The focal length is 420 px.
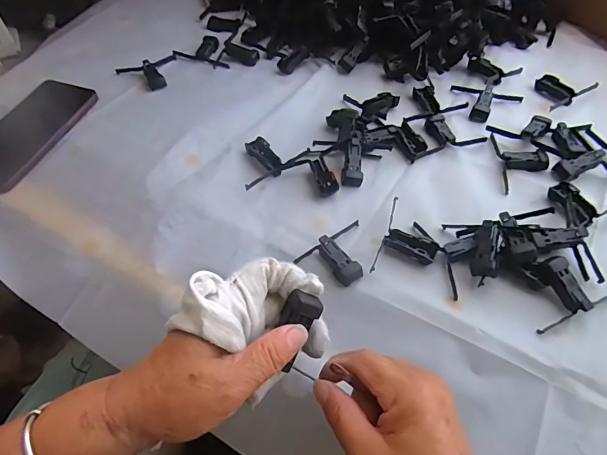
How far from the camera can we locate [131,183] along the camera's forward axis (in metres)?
0.402

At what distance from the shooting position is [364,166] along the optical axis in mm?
452

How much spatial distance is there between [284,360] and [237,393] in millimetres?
32

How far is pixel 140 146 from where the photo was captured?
43.9 cm

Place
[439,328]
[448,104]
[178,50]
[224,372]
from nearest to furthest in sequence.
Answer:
[224,372] → [439,328] → [448,104] → [178,50]

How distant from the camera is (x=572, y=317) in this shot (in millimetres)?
345

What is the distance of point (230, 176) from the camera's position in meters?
0.430

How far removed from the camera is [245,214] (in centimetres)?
41.1

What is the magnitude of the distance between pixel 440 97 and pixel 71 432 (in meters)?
0.490

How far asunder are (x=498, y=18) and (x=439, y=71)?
4.62 inches

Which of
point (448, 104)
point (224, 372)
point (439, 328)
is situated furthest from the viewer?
point (448, 104)

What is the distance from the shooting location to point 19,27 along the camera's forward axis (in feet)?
2.196

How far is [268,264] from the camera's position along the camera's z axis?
0.866 feet

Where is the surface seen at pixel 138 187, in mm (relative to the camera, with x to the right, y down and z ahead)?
(-157, -38, 397)

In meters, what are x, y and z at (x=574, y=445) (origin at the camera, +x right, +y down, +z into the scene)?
(0.180, 0.144, 0.279)

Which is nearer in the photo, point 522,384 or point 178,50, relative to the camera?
point 522,384

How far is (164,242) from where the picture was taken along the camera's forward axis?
0.369m

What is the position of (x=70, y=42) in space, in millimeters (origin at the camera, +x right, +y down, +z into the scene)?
(-330, -262, 595)

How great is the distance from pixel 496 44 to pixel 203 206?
46.2cm

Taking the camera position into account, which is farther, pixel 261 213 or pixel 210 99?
pixel 210 99

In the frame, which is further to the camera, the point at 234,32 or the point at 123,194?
the point at 234,32

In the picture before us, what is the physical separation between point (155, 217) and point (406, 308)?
0.233m

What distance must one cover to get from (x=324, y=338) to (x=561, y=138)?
36.9 cm
